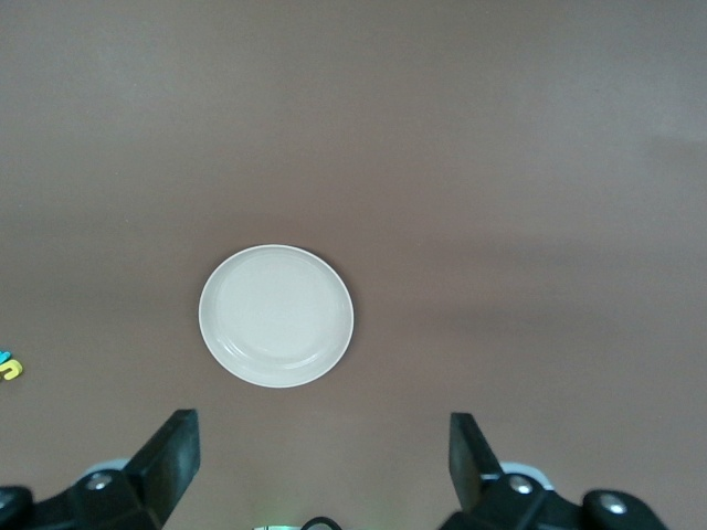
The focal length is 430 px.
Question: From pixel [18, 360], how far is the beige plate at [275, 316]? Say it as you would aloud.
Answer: thirty-seven centimetres

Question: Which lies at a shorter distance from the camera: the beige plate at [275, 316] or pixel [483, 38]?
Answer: pixel [483, 38]

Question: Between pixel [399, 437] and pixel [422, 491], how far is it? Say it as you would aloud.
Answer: eleven centimetres

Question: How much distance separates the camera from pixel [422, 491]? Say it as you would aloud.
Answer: sixty-six centimetres

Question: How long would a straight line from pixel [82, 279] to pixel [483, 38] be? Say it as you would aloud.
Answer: fifty-eight centimetres

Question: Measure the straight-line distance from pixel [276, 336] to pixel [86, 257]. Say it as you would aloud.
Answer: twenty-seven centimetres

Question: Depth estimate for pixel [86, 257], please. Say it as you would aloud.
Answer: fifty-five centimetres

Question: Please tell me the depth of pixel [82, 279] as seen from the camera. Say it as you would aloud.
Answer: fifty-six centimetres

